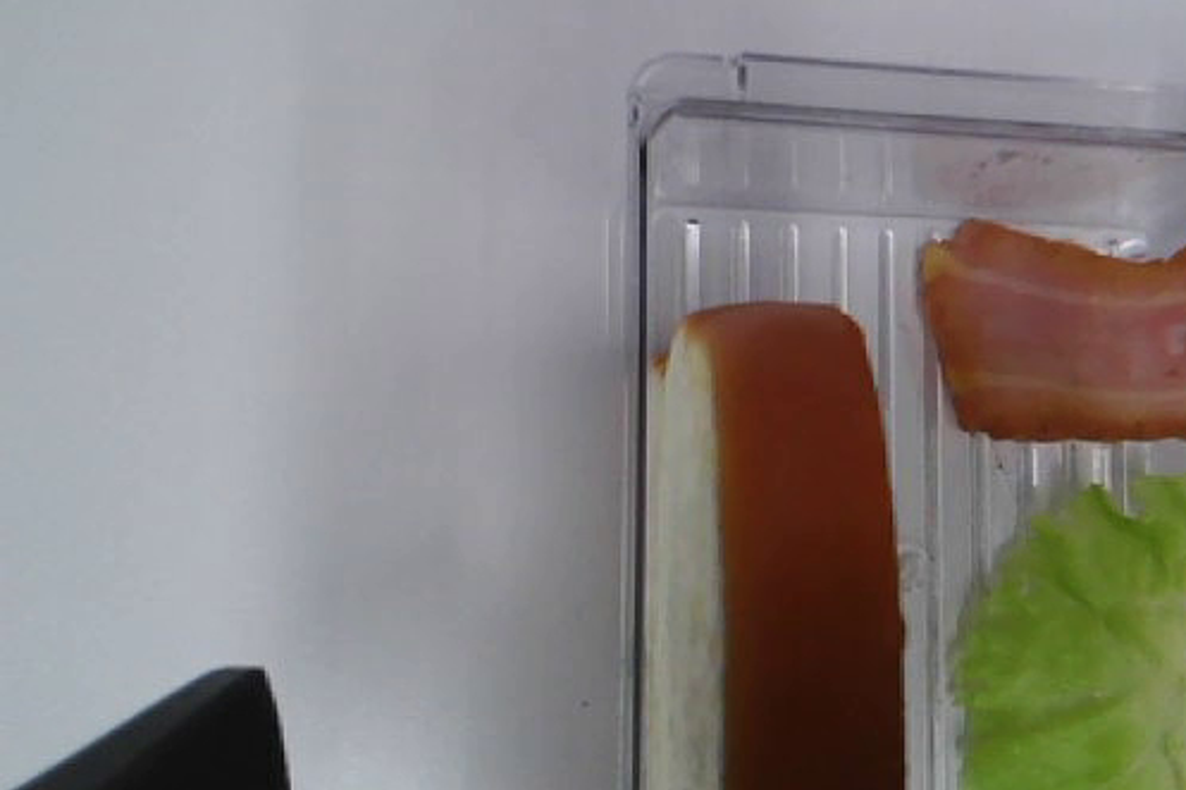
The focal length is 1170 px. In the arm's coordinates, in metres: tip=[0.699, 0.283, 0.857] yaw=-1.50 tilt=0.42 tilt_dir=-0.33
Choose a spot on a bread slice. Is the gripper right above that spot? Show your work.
Bread slice: at (776, 681)
Where the gripper would land: (758, 743)
Error right in the image ~ 0.001 m
Error up in the image ~ 0.007 m
Image right, in the arm's axes = (cos(yaw), sin(yaw)) = (cos(-1.50), sin(-1.50)) = (0.071, -0.997)
Image up, in the arm's axes = (-sin(yaw), cos(yaw)) = (0.997, 0.071)
Move = error right * image right + error up * image up = 0.001 * (0.071, -0.997) + 0.007 * (0.997, 0.071) = (0.007, -0.001) m
Goal = tip + move = (0.699, 0.283) + (0.007, -0.001) = (0.706, 0.282) m
Distance to move = sqrt(0.007**2 + (-0.001)**2) = 0.007 m
Lined up (within 0.02 m)? 0.007 < 0.02, so yes
